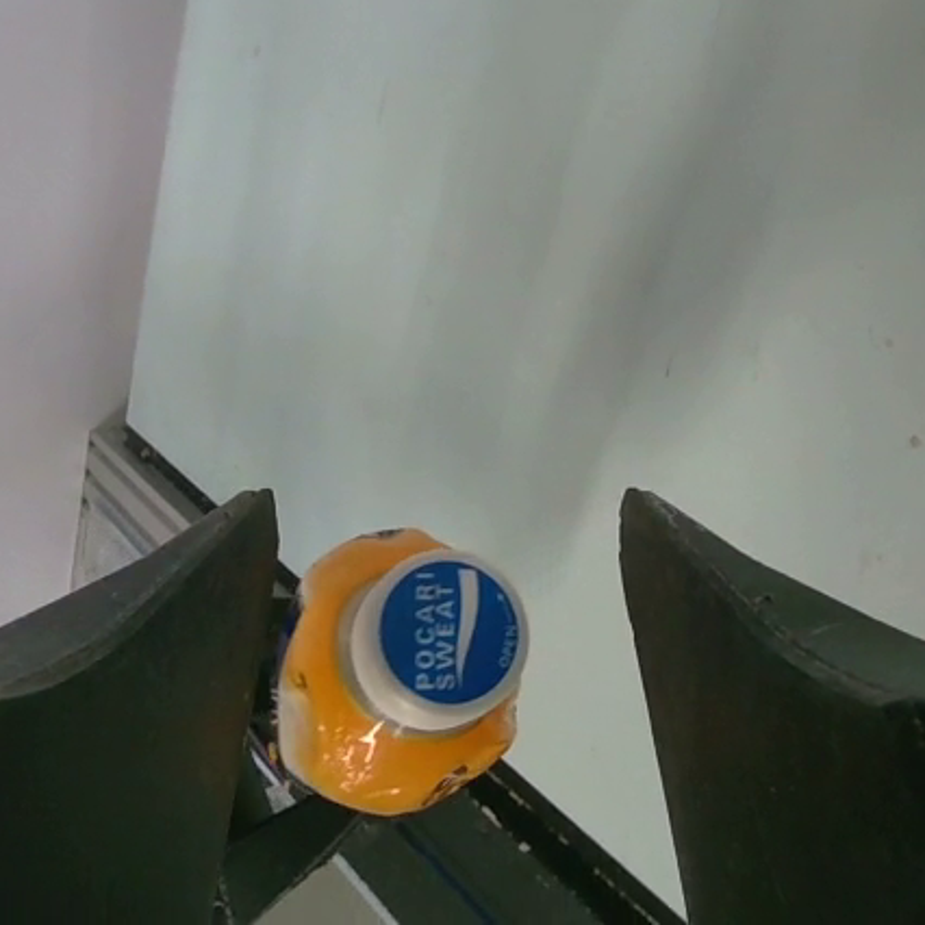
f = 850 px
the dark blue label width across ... 1in
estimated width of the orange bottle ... 2in
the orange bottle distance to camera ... 6in
